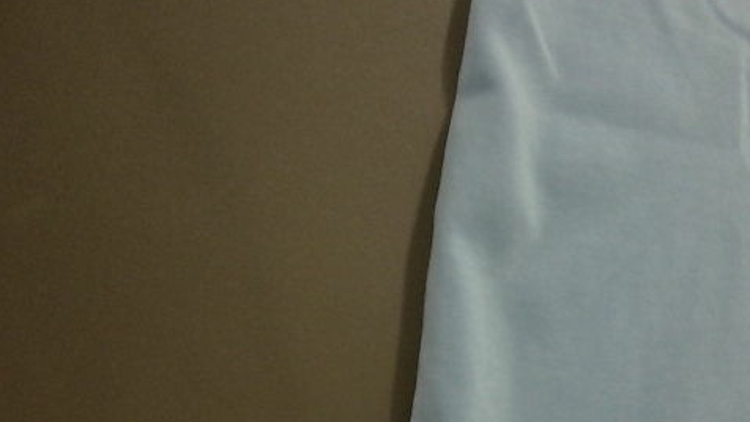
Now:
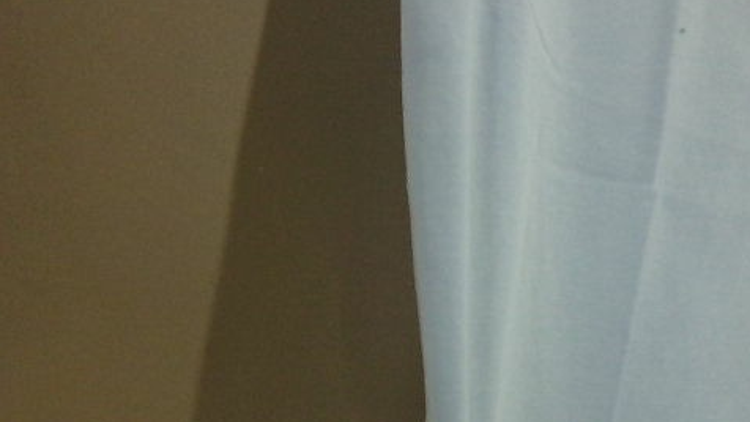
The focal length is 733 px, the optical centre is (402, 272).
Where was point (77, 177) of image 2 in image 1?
[255, 246]
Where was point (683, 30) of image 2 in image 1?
out of view
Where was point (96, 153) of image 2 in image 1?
[277, 216]
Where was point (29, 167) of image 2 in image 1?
[198, 235]
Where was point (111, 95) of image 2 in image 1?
[294, 144]
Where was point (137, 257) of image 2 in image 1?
[325, 346]
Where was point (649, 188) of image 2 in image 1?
out of view
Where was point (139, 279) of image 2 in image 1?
[326, 374]
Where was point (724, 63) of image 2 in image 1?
out of view
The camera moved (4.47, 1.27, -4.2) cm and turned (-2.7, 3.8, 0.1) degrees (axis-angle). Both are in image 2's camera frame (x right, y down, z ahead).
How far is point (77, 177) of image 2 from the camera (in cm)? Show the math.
In image 1: (255, 246)
Lens distortion: small
Without the rotation = (255, 246) rotated by (2.7, -3.8, -0.1) degrees = (203, 211)
Parallax in x = 203 − 77 = 126 px
Pixels from centre = 203 − 402 = -199 px
Depth = (focal length × move right − pixels from centre × move ahead) ÷ parallax = (733 × 4.47 − (-199) × (-4.2)) ÷ 126 = (3276.51 − 835.8) ÷ 126 = 2440.71 ÷ 126 = 19.4 cm
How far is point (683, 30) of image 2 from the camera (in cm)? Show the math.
In image 1: out of view, so can't triangulate
Depth ≈ 26.2 cm
